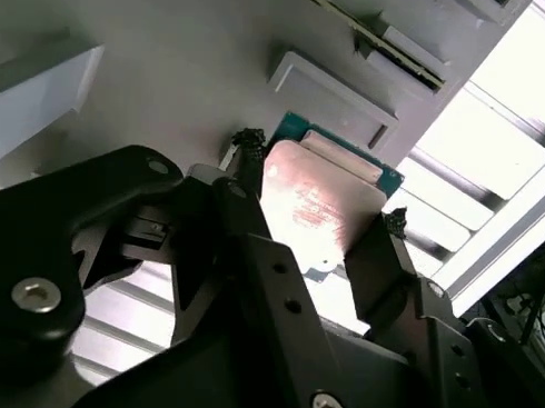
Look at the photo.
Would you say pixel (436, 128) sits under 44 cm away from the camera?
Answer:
Yes.
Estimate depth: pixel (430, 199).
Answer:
Roughly 23.1 cm.
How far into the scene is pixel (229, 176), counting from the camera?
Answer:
Roughly 12.8 cm.
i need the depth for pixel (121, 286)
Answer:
Roughly 26.8 cm.
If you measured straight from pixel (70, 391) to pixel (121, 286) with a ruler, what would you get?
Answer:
Roughly 21.6 cm.
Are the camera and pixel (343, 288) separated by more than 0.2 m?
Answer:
Yes.
